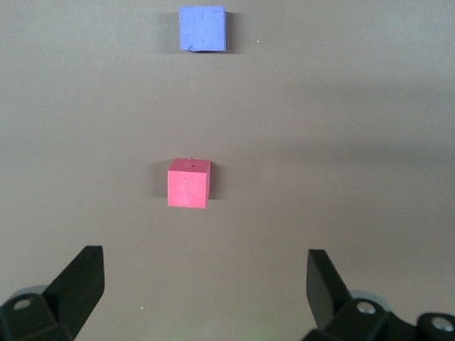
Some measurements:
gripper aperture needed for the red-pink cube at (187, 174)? 6.5 cm
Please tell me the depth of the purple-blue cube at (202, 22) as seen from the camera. 47.1 cm
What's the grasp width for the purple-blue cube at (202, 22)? 6.1 cm
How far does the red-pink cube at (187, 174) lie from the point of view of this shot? 52.7 cm
